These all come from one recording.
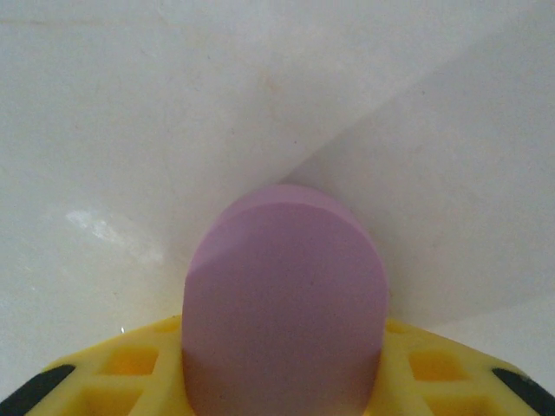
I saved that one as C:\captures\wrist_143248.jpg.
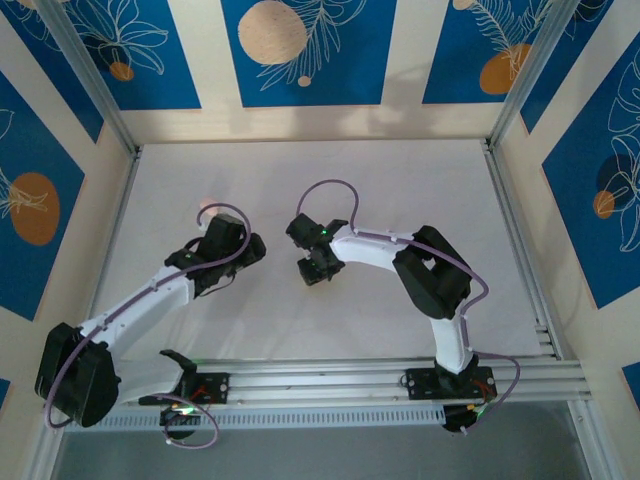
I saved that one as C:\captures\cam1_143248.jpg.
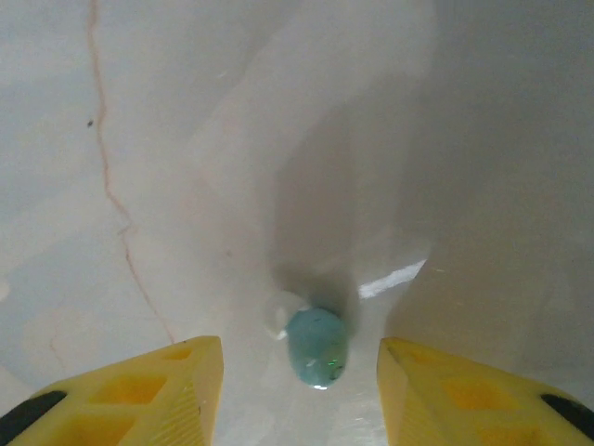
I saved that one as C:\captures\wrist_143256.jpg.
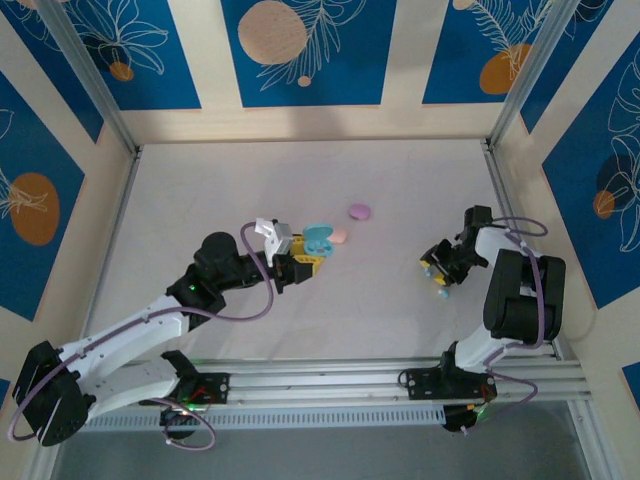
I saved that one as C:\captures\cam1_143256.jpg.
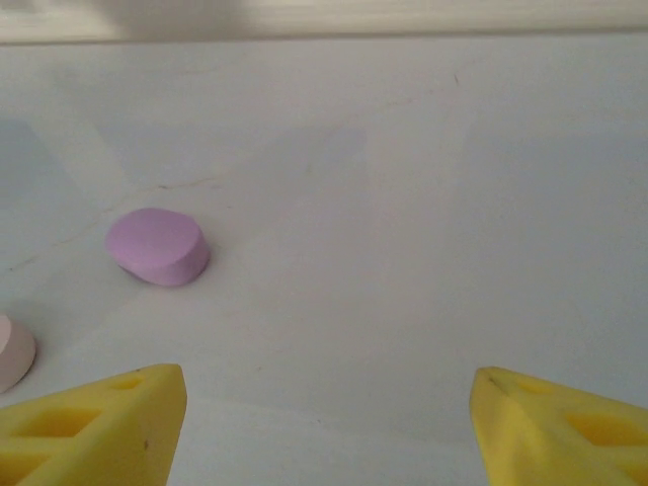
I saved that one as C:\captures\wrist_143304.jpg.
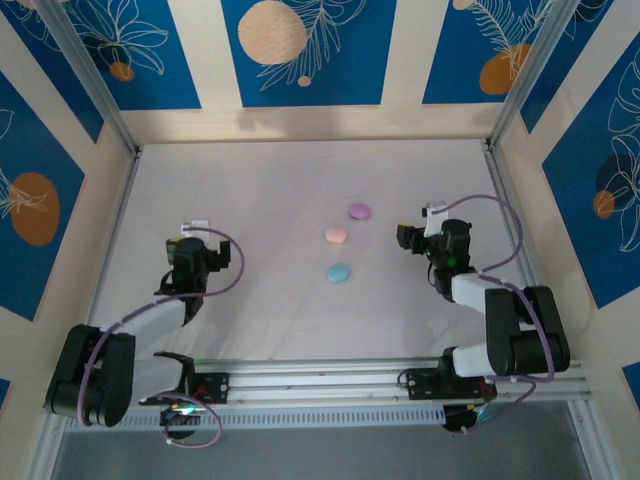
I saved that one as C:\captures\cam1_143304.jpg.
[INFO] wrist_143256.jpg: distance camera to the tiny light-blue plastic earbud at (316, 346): 9 cm.
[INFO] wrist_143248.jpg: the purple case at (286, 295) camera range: 6 cm.
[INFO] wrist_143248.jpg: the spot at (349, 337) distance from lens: 7 cm.
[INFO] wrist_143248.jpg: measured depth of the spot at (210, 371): 7 cm.
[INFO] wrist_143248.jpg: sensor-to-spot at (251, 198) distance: 7 cm.
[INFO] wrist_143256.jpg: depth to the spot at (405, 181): 7 cm.
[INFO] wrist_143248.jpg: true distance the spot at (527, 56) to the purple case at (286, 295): 7 cm.
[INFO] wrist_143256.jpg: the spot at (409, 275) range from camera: 8 cm.
